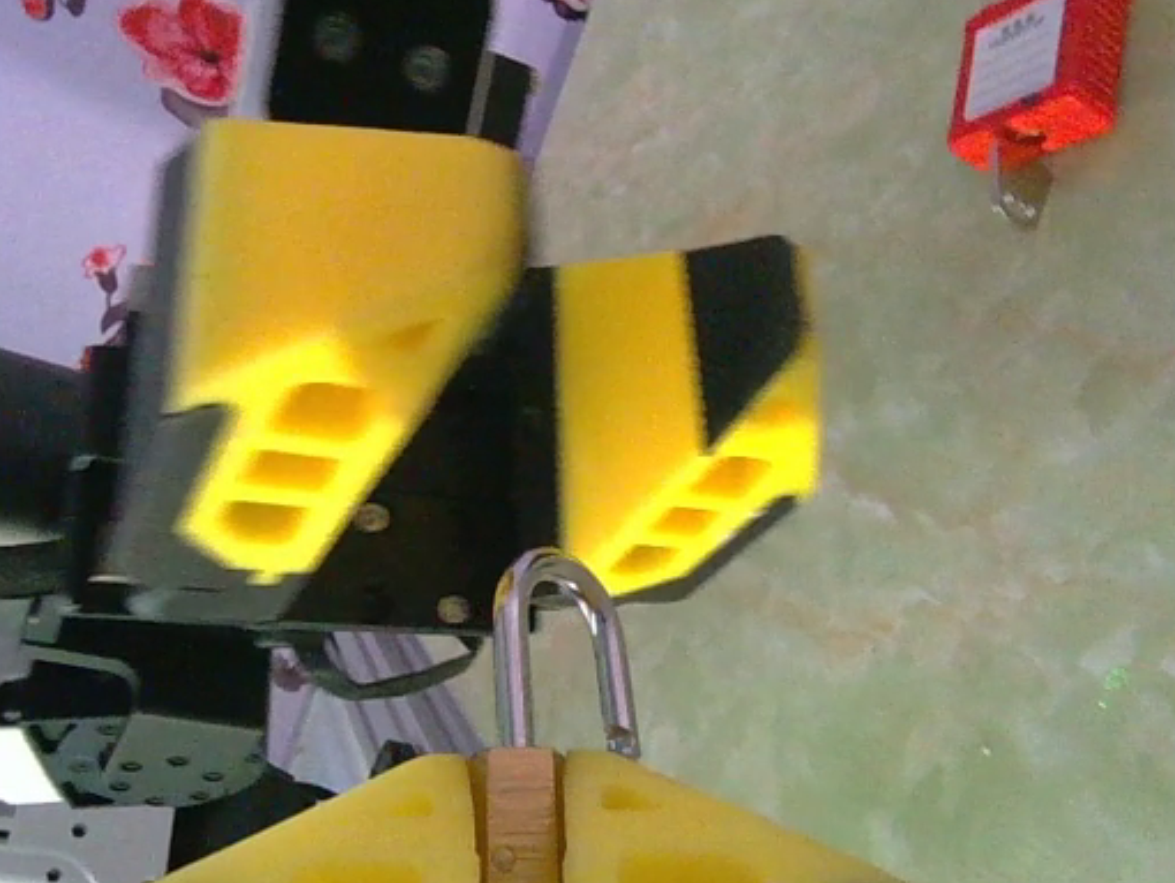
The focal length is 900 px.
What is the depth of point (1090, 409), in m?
0.23
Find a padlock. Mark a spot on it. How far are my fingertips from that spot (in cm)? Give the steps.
Where the fingertips would meet: at (518, 800), depth ≈ 9.3 cm
Padlock: at (1044, 49), depth ≈ 24.4 cm
Ahead = object depth - fingertip depth = 24.4 - 9.3 = 15.1 cm
Right of the fingertips ≈ 14.7 cm
Down from the fingertips ≈ -14.6 cm
Distance = √(ahead² + right² + down²) = √(15.1² + 14.7² + (-14.6)²) = 25.6 cm
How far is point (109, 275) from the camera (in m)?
0.63
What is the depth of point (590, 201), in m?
0.53
